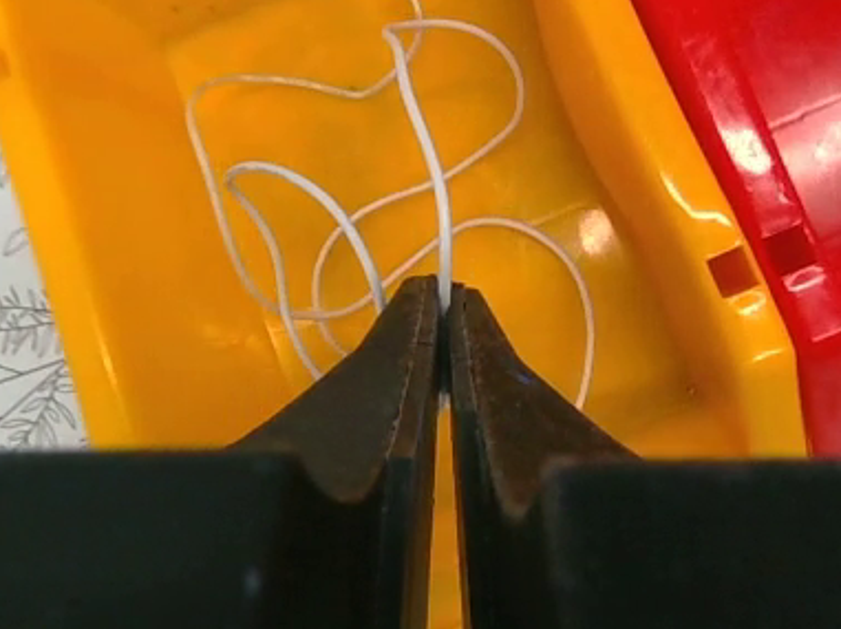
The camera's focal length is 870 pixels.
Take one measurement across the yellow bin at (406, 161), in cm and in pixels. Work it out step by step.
True size ~ 11.9 cm
Endpoints: (60, 319), (651, 50)
Size in pixels = sqrt((651 - 60)**2 + (319 - 50)**2) = 649 px
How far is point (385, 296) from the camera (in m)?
0.225
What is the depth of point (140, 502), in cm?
3.2
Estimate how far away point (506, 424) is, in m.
0.085
